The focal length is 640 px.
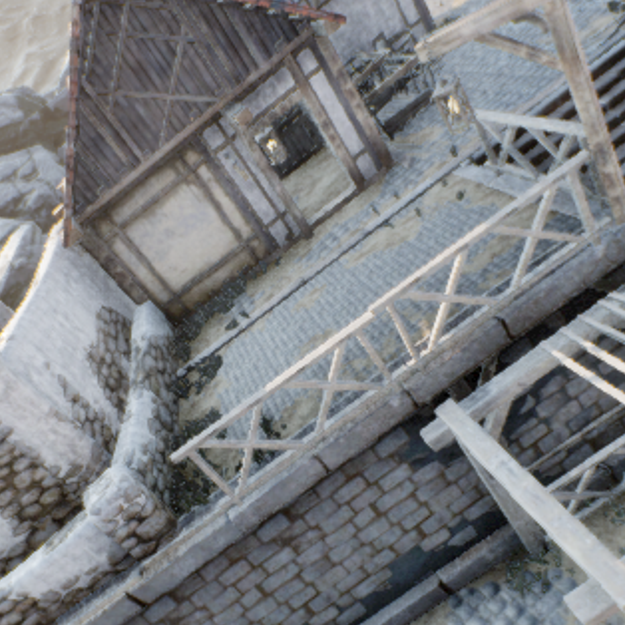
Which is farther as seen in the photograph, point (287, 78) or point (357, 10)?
point (357, 10)

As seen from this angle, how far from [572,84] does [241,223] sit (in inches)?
276

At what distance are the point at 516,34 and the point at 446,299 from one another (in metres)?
9.88

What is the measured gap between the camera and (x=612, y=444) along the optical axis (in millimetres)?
8696

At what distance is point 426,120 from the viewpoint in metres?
14.6

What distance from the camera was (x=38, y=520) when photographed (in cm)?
858

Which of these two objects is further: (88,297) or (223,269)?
(223,269)

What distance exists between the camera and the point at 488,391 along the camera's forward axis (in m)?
7.71

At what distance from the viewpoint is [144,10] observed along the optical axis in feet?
36.3

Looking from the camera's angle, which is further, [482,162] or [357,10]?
[357,10]

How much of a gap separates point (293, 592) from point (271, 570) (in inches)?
20.5

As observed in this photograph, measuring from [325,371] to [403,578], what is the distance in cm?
327

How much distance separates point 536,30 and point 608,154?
822cm

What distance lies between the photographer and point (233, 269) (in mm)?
13334

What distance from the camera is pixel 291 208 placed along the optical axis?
1295 centimetres

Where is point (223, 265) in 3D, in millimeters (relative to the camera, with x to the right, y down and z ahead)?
(-1862, -881, 13235)

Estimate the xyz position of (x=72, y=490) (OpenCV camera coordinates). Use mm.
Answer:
(-3414, 2542, 8543)

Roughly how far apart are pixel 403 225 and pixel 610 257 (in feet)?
12.8

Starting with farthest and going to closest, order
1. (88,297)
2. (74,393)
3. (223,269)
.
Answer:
(223,269), (88,297), (74,393)

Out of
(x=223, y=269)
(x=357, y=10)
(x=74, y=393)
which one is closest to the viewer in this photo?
(x=74, y=393)

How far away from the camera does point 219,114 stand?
40.0 ft

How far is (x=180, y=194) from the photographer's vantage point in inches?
491

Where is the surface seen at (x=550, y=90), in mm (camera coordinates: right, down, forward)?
(4100, -3761, 12159)
